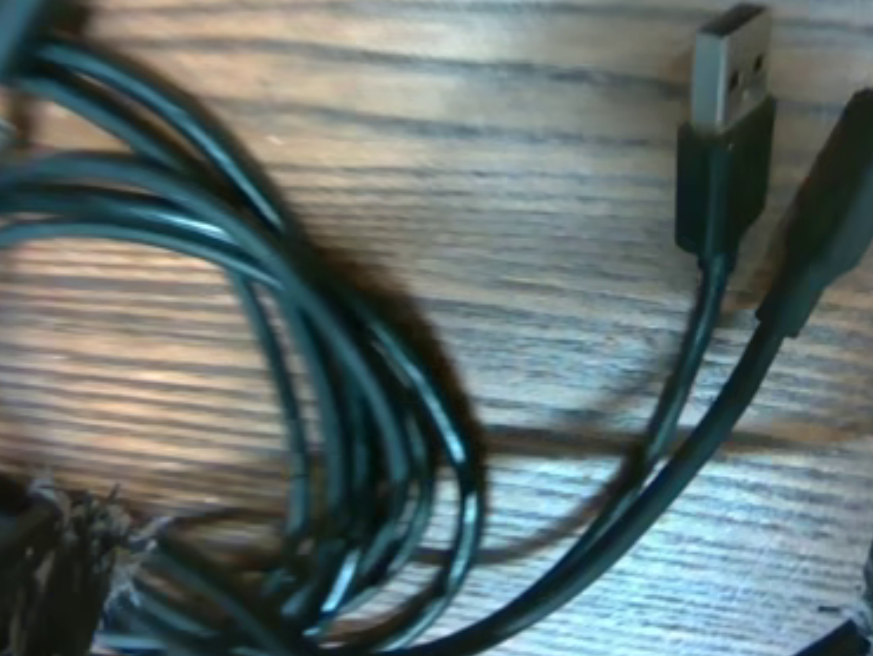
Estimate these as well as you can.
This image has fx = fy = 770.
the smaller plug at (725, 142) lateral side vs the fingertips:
right
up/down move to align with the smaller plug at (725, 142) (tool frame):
4.4 cm up
